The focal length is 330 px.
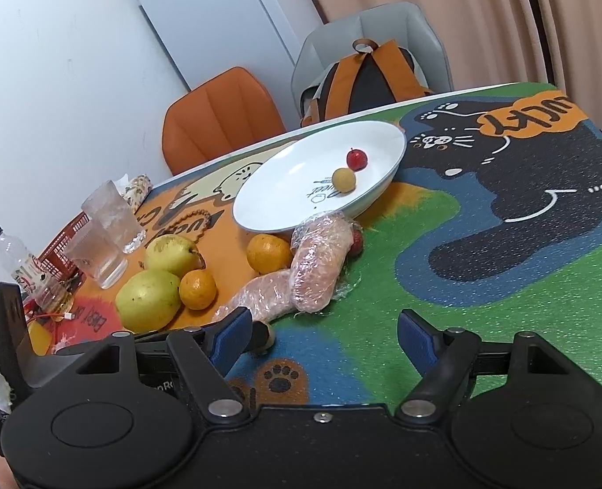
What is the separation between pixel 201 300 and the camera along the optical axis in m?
0.311

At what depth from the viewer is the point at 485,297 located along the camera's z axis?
19.3 centimetres

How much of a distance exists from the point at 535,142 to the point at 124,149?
47.18 inches

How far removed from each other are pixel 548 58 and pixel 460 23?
465 mm

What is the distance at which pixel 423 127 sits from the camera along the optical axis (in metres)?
0.402

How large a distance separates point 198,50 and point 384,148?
115.3cm

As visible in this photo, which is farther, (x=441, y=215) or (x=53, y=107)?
(x=53, y=107)

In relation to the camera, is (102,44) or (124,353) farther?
(102,44)

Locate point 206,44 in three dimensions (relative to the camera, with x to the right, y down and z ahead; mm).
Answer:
(-392, -791, 1101)

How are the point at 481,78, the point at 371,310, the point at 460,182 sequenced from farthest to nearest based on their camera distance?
the point at 481,78, the point at 460,182, the point at 371,310

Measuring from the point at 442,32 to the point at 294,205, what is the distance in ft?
4.460

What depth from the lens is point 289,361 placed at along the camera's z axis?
234 millimetres

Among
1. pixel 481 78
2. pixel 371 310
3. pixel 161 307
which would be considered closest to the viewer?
pixel 371 310

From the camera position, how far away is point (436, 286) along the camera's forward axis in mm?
221

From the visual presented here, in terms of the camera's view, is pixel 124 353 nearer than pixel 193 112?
Yes

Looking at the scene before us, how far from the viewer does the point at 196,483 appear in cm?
3.9

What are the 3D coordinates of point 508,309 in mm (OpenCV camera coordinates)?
(132, 43, 178)

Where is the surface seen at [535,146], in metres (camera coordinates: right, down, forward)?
(0.244, -0.101, 0.269)

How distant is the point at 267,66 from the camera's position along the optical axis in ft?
3.648

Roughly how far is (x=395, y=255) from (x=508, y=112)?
0.271 metres

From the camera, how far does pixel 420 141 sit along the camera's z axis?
0.379 metres

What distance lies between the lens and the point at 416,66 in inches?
26.74

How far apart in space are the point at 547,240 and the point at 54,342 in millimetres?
709
